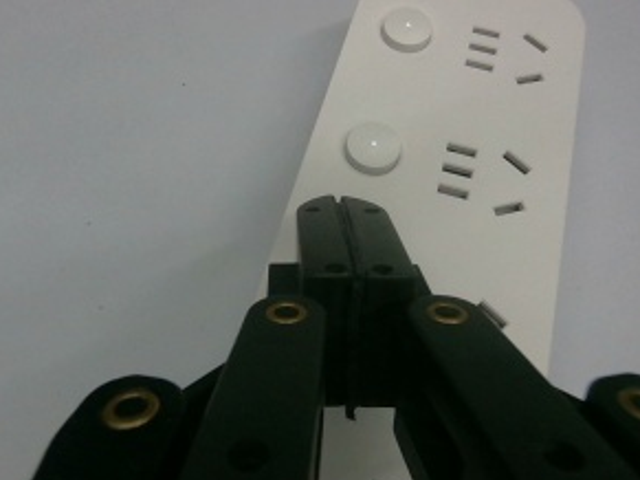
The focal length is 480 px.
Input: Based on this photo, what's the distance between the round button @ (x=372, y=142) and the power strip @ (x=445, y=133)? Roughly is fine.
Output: 2 cm.
